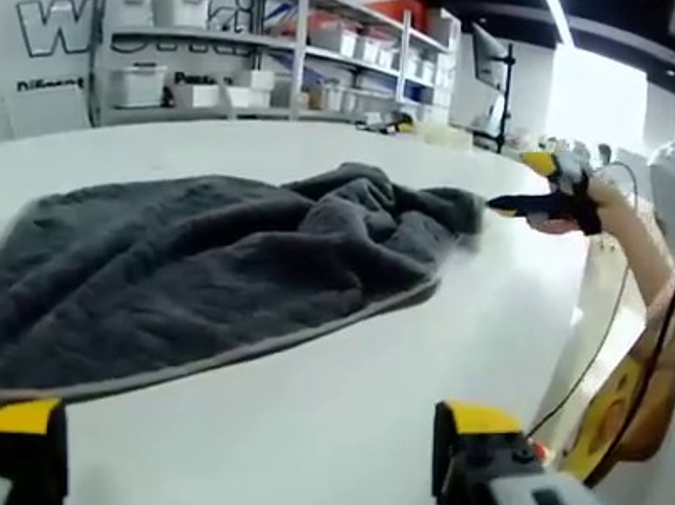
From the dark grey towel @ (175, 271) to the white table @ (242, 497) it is 171 millimetres.
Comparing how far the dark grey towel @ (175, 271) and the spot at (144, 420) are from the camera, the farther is the dark grey towel @ (175, 271).
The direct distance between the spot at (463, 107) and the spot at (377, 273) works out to 5869 millimetres.
